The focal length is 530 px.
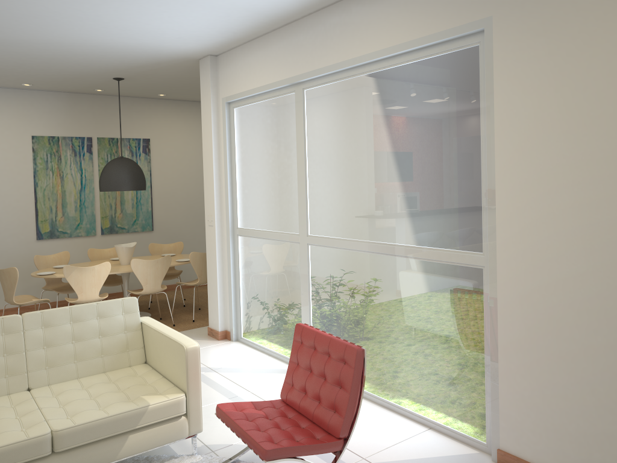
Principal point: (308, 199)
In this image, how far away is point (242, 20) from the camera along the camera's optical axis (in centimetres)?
470

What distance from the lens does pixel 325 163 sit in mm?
4592

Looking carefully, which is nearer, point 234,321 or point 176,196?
point 234,321

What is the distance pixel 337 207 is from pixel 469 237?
133 centimetres

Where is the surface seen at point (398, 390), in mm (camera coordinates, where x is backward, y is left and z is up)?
(-4008, -677, -1430)

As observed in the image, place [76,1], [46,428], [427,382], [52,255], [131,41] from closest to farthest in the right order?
[46,428], [427,382], [76,1], [131,41], [52,255]

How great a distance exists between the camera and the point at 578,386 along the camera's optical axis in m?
2.85

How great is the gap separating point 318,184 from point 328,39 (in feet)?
4.00

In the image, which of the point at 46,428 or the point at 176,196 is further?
the point at 176,196

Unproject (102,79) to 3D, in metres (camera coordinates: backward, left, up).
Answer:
(-7.09, 2.74, 1.60)

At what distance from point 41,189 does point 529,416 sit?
708 cm

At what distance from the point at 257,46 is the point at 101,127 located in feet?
13.2

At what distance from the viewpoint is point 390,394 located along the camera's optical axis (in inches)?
161

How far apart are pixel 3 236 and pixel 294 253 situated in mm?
4798

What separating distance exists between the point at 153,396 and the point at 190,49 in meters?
3.66

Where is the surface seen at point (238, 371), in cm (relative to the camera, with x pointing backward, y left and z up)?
(-499, 65, -161)

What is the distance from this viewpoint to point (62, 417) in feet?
10.2

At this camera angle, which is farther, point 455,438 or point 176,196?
point 176,196

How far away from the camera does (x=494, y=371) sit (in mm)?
3253

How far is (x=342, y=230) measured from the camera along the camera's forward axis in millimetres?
4449

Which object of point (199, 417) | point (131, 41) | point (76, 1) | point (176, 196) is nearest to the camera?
point (199, 417)

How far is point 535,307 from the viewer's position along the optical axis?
3.02m

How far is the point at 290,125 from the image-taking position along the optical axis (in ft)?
16.4
